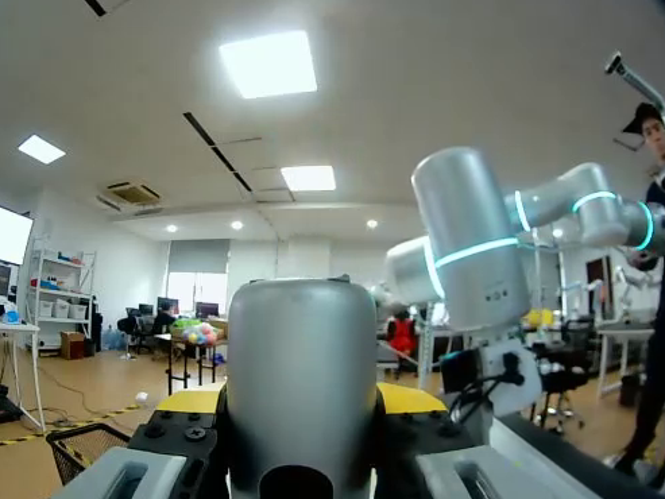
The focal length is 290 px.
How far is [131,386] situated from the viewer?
232.9 cm

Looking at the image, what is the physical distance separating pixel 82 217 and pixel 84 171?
1434 millimetres

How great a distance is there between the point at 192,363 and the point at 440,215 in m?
4.30

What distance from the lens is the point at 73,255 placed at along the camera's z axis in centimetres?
323.5

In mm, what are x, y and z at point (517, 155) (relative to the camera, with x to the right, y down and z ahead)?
(2115, -1076, 2626)

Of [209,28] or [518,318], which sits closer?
[518,318]

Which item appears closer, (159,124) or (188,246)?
(159,124)

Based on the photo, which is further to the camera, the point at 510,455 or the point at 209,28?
the point at 209,28

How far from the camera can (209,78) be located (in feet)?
5.68

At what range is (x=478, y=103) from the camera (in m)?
1.98

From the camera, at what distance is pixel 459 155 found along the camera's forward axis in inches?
10.49

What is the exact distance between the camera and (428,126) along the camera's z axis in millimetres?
2413

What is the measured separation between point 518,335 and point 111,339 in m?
5.71

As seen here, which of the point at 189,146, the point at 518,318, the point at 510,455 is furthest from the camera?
the point at 189,146

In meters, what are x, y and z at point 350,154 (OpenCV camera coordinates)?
(0.201, -1.026, 2.964)

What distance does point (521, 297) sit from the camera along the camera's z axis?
23.1 centimetres

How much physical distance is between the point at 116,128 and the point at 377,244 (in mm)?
4367

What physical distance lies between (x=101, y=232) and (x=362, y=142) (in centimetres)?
460.9

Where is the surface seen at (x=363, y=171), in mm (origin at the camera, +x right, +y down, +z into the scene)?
(382, -932, 3340)

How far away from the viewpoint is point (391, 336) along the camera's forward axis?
431.6 centimetres

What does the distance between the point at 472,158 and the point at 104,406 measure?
2.89 metres

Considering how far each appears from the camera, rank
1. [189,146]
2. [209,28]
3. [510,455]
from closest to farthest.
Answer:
[510,455]
[209,28]
[189,146]

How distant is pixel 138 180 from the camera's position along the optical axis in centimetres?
306.7
